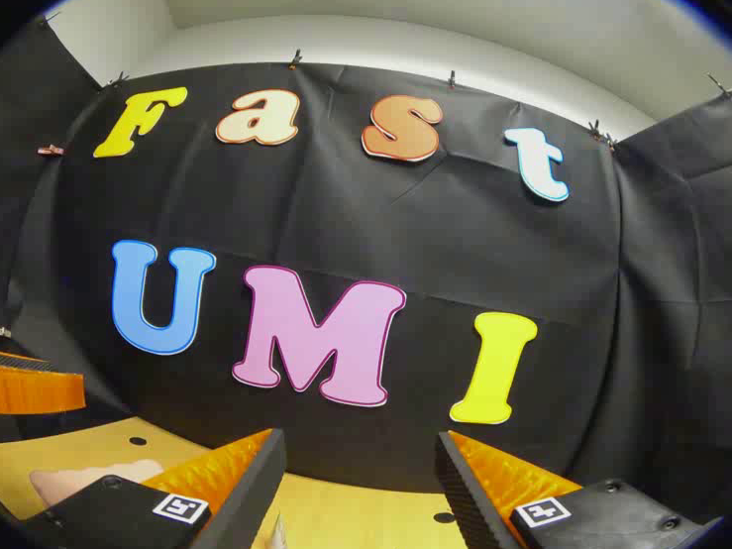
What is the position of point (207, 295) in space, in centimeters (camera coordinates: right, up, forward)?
(-36.8, -5.2, 66.5)

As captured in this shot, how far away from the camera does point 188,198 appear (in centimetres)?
69.6

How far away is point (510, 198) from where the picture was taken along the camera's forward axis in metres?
0.70

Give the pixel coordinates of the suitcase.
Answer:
[86,480]

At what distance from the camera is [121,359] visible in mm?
659

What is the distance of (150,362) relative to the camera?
0.66 meters

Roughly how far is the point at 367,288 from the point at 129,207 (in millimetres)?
715

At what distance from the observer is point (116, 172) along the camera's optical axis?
70.1cm

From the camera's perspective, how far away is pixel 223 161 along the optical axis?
0.71 meters

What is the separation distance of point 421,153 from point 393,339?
51.3 cm

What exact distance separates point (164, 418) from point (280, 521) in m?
0.50

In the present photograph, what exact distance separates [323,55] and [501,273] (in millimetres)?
991

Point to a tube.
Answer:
[276, 536]

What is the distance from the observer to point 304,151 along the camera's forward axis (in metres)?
0.71

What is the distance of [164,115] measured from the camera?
0.73m

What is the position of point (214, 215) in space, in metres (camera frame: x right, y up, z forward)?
(-0.365, 0.167, 0.690)
